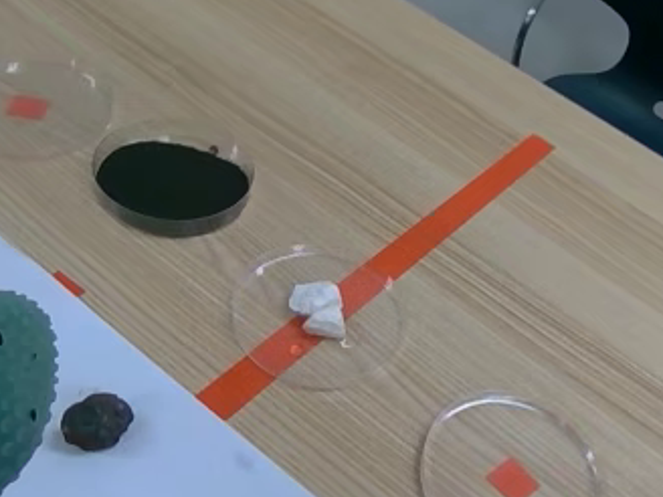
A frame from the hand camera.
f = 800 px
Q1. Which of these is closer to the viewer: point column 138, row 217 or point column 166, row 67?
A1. point column 138, row 217

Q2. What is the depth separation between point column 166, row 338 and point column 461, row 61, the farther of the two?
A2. 21.3 centimeters

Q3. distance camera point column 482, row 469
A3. 37.5 centimeters

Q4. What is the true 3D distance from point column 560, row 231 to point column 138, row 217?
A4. 25.7 centimeters

